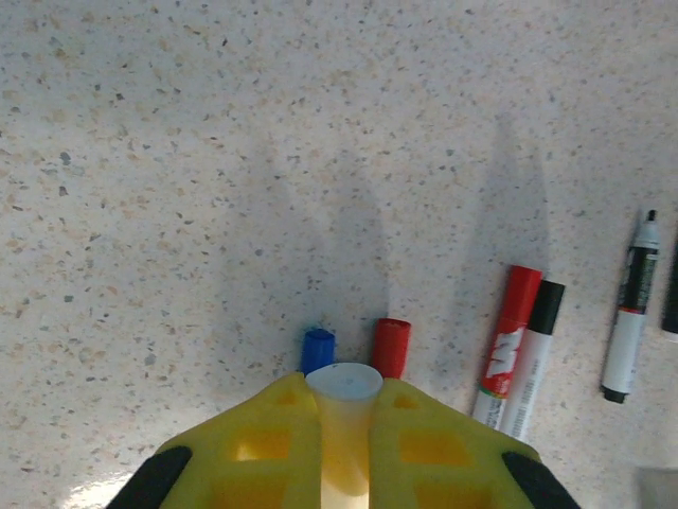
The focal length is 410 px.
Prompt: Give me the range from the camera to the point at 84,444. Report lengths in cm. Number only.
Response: 16.4

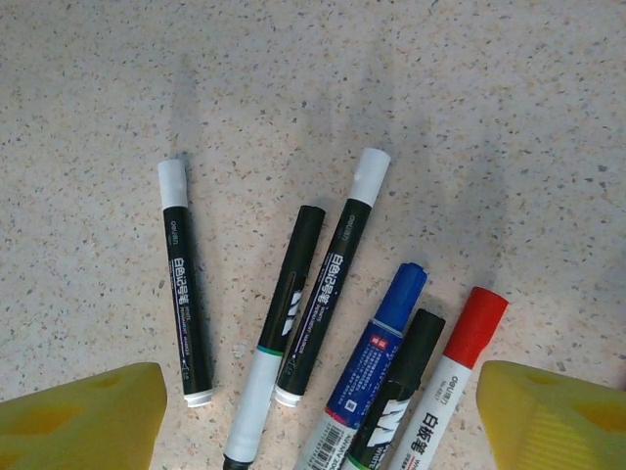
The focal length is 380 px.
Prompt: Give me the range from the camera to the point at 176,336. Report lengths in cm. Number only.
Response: 22.5

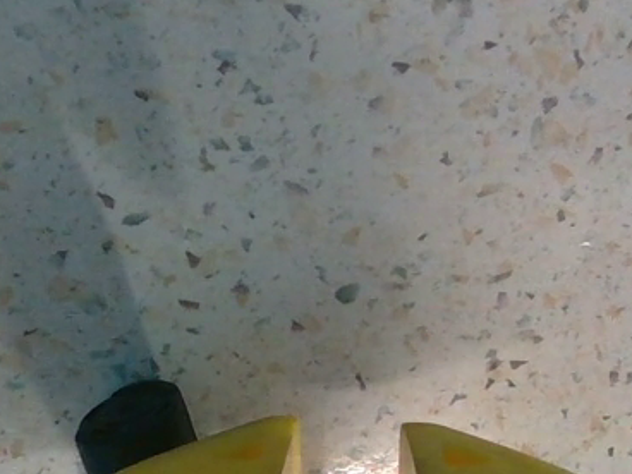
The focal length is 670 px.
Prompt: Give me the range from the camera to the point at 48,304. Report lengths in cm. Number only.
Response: 9.2

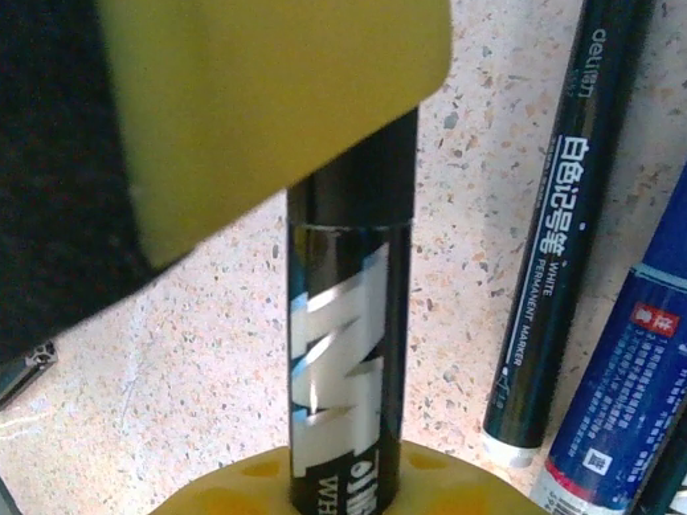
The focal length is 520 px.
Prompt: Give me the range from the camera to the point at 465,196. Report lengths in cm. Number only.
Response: 15.0

